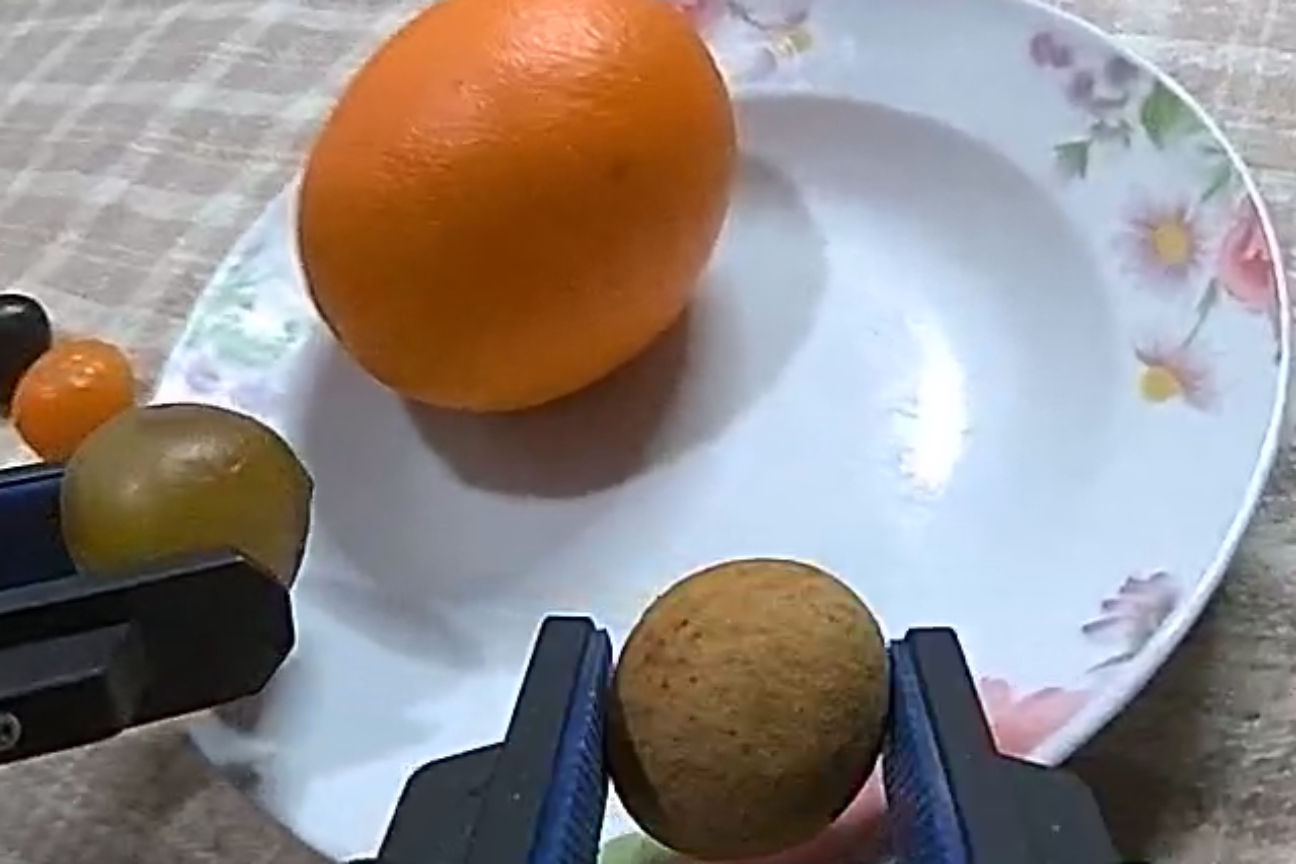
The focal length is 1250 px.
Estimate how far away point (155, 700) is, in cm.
12.8
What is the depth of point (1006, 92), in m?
0.21
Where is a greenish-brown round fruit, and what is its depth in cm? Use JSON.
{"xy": [187, 487], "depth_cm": 14.2}
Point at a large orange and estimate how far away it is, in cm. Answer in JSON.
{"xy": [516, 189], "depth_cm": 17.2}
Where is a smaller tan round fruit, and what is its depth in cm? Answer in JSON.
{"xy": [749, 704], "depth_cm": 10.8}
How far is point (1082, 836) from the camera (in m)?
0.09
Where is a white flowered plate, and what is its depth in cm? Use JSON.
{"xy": [1009, 305], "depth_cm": 19.7}
